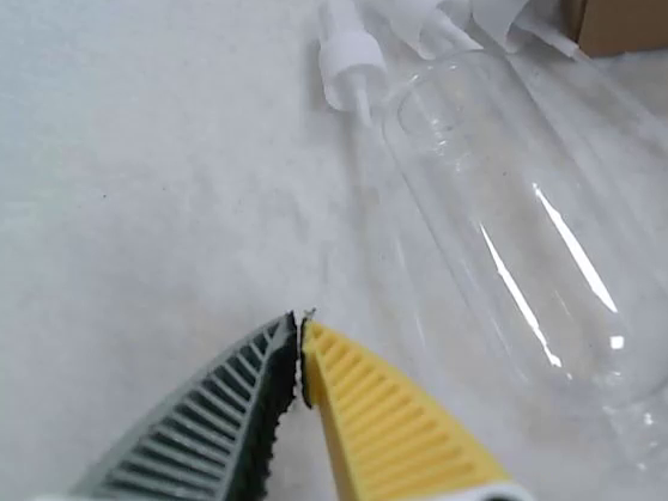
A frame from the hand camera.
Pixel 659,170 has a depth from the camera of 157 millimetres.
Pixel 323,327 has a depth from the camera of 132 millimetres.
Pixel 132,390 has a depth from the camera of 185 millimetres.
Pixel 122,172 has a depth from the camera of 223 millimetres.
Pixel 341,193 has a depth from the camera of 187 millimetres.
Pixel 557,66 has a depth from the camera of 178 millimetres.
